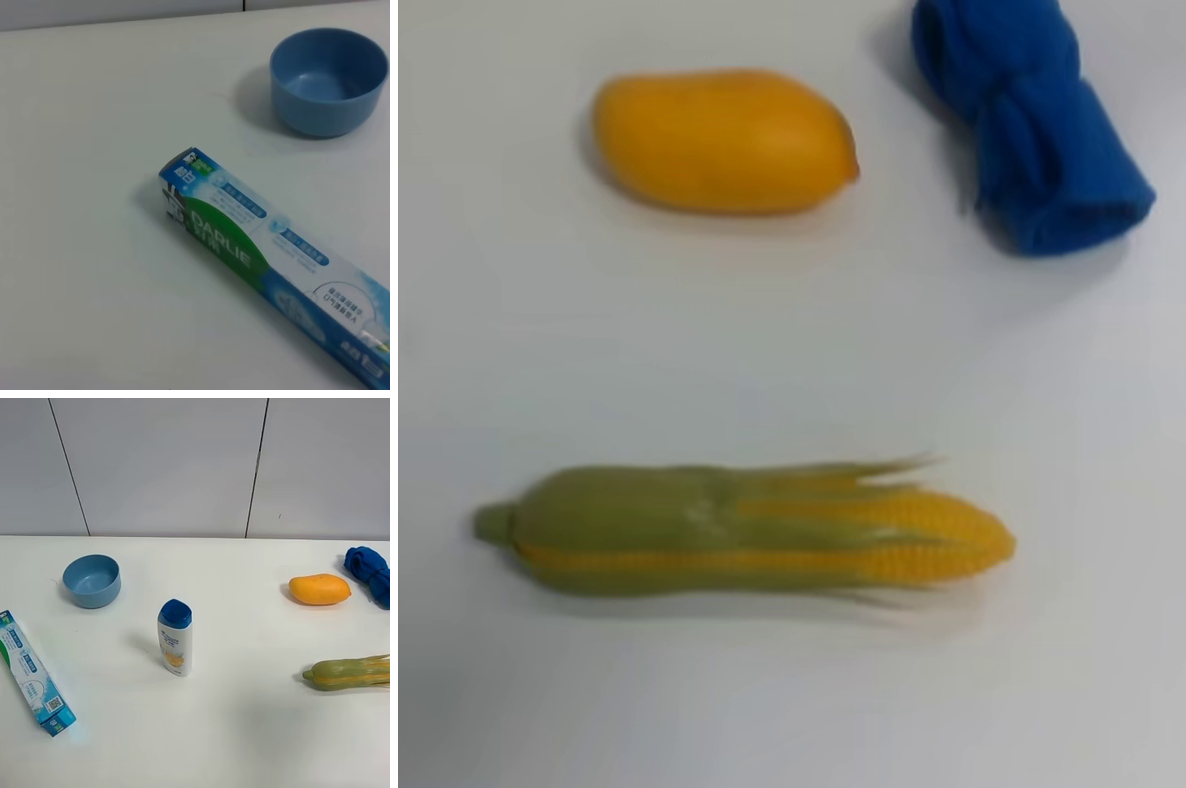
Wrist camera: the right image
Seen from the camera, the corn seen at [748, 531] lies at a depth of 16.0 inches.
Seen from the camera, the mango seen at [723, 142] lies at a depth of 18.7 inches.
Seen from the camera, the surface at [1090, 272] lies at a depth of 20.6 inches.
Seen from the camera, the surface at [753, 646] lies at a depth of 16.7 inches.
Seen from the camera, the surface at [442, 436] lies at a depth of 17.8 inches.
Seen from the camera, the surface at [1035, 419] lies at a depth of 19.1 inches.
